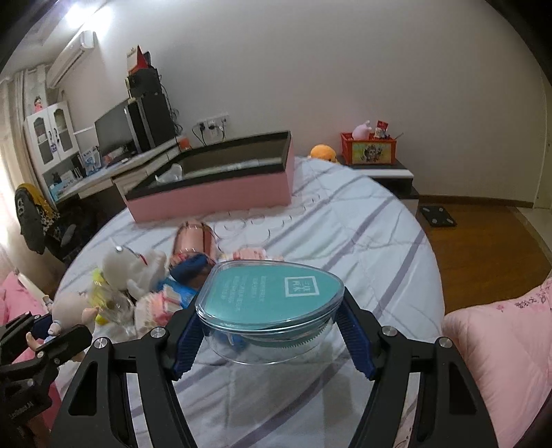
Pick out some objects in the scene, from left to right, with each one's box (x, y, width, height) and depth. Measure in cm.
- black computer monitor: [95, 100, 40, 56]; 118.3 cm
- white plush toy: [102, 245, 65, 56]; 16.2 cm
- pink storage box: [125, 132, 169, 90]; 25.4 cm
- orange plush toy: [309, 144, 30, 19]; 107.2 cm
- red toy box: [341, 133, 55, 32]; 107.7 cm
- white plush toy: [352, 120, 20, 20]; 106.3 cm
- black bathroom scale: [420, 205, 37, 22]; 121.6 cm

